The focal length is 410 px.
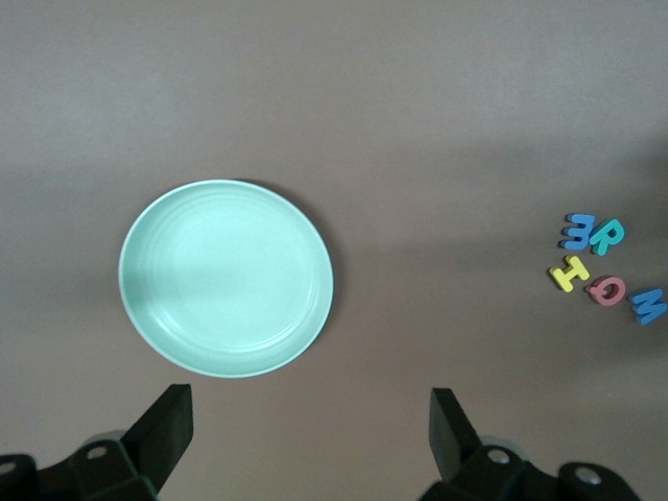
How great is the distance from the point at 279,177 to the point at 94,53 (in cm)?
18.6

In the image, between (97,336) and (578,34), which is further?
(97,336)

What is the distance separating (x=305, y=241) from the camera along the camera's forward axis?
39.2 cm

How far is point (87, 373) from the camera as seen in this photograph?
1.409 ft

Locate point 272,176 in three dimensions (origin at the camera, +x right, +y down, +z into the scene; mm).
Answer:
(-60, -73, 380)

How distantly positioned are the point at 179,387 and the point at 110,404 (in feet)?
1.228

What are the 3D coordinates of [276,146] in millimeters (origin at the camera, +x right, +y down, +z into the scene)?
(-56, -100, 372)

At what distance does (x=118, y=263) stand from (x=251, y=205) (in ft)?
0.478

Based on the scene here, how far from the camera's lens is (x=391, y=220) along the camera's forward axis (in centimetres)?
39.8

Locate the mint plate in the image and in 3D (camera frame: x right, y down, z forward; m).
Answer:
[227, 276], at (-0.109, 0.021, 0.401)

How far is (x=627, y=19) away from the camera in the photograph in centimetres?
35.5

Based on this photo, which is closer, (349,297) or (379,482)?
(349,297)

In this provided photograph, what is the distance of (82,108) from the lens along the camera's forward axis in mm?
354

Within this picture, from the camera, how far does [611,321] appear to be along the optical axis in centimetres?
44.5

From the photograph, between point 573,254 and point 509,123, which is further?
point 573,254

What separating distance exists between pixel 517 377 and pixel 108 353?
450mm

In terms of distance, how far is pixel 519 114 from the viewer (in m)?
0.374

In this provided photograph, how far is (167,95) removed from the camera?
35.4 centimetres
